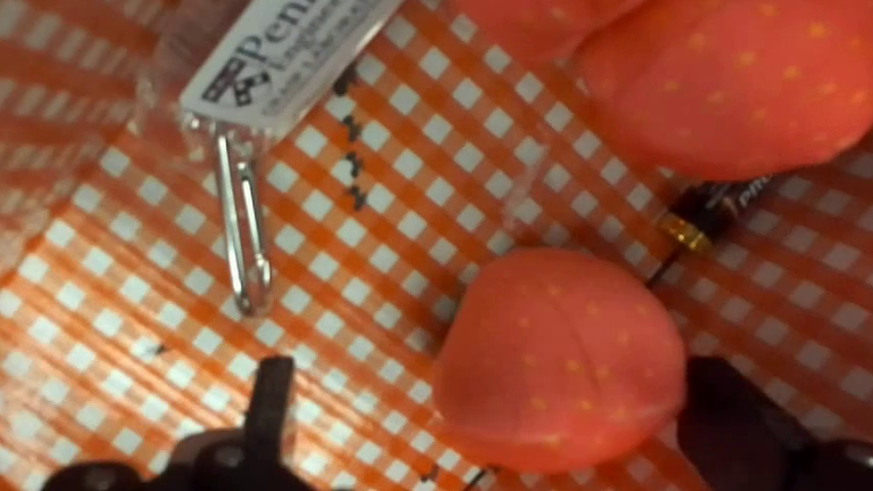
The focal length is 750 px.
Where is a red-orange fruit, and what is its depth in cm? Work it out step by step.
Pixel: (559, 363)
Edge pixels: (437, 357), (684, 364)
Size in pixels = sqrt((684 - 437)^2 + (364 - 357)^2) = 247 px
Real size: about 4.9 cm
Distance = focal length * real size / size in pixels = 750 * 4.9 / 247 = 14.9 cm
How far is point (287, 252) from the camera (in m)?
0.182
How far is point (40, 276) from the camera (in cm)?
17.7
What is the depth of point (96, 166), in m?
0.170
